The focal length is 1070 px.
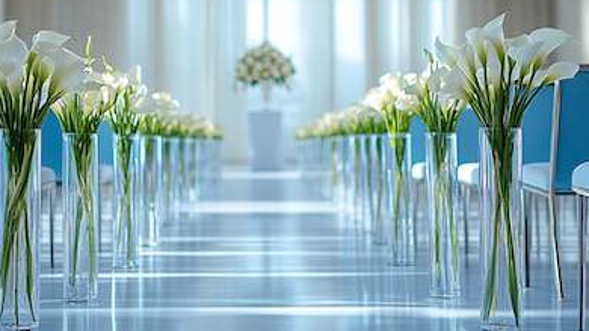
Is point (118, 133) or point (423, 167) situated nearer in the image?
point (118, 133)

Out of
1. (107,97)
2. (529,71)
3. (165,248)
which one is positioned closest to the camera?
(529,71)

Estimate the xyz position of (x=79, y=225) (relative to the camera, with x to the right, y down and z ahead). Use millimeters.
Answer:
(-666, 187, 3311)

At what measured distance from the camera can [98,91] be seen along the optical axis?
3.31 meters

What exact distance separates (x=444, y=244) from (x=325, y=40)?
13.5 m

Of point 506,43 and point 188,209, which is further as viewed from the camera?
point 188,209

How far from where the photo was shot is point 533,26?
1622cm

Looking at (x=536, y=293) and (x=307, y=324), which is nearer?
(x=307, y=324)

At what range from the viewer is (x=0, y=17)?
50.6 feet

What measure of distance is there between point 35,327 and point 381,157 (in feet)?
8.81

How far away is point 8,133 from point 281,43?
1407 cm

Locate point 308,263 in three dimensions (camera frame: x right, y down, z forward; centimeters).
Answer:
(6, 41, 449)

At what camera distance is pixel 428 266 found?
4388mm

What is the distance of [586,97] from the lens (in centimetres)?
370

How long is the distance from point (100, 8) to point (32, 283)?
46.3 feet

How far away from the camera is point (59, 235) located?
584 centimetres

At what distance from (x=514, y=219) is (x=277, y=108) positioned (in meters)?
14.1

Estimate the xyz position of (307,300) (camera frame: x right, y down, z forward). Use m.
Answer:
(0.04, 0.43, 3.48)

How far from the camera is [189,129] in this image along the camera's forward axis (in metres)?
7.26

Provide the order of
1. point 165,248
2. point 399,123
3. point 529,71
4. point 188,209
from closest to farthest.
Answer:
point 529,71, point 399,123, point 165,248, point 188,209

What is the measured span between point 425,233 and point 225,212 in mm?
2020

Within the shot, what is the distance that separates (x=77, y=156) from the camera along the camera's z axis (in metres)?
3.32

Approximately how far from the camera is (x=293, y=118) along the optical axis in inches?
663
